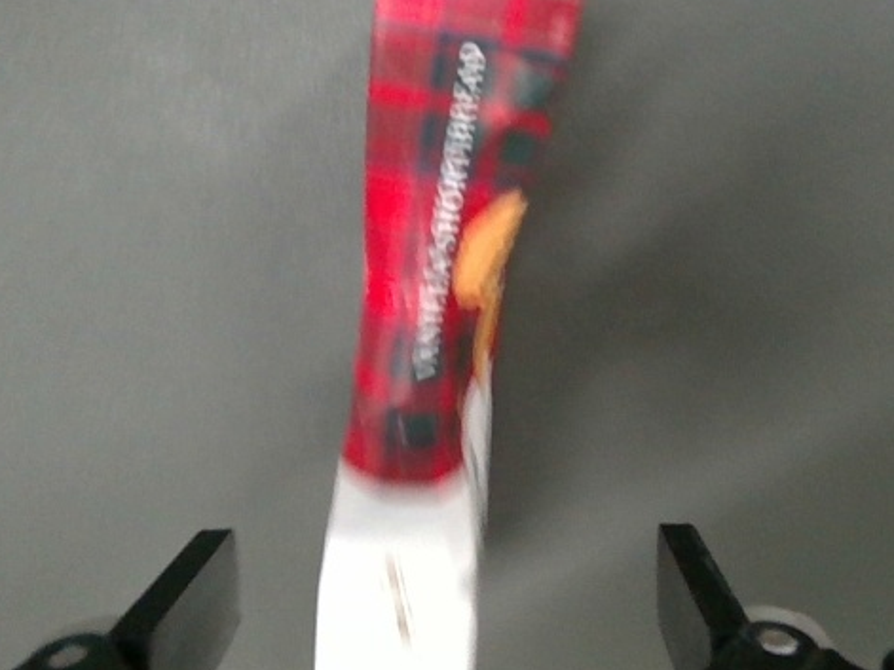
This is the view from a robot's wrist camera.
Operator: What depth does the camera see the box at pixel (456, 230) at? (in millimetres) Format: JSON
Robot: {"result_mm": 165}
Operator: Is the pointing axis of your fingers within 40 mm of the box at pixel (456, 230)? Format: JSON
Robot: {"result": false}
